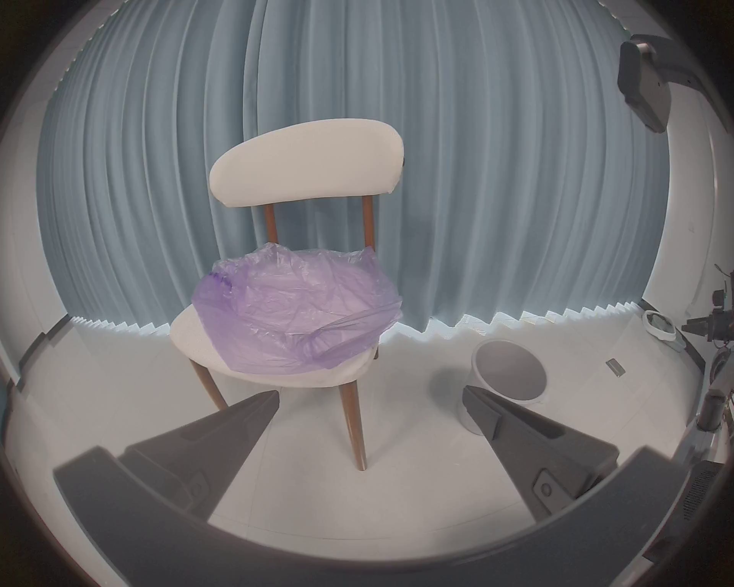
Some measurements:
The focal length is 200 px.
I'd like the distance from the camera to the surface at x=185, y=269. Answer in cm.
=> 70.9
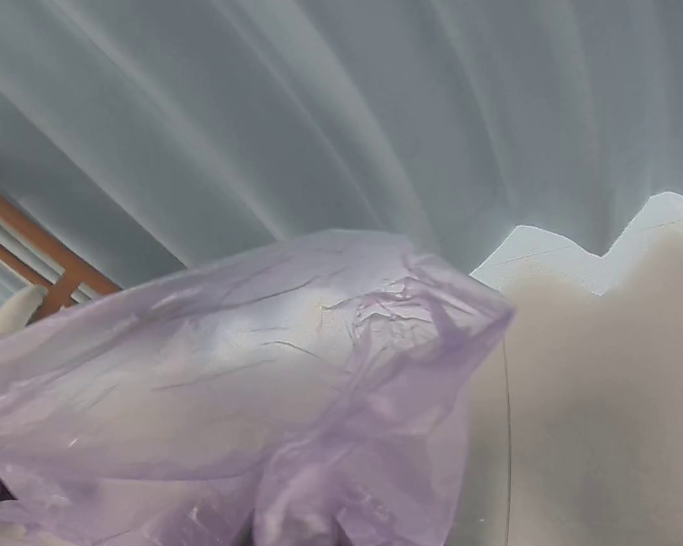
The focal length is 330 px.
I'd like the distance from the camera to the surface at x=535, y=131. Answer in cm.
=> 36.8
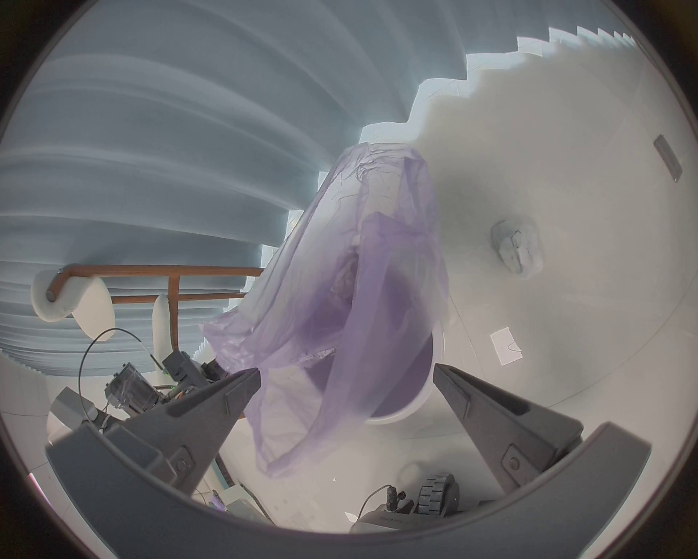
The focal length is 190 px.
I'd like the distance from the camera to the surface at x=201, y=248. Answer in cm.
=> 53.5
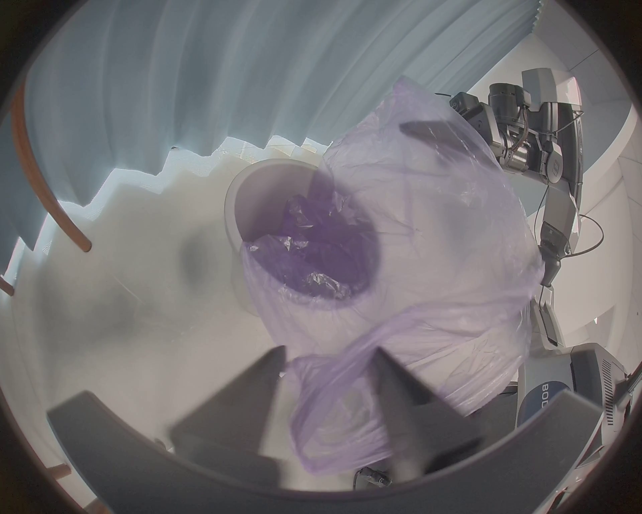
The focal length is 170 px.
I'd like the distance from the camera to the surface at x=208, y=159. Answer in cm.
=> 45.3
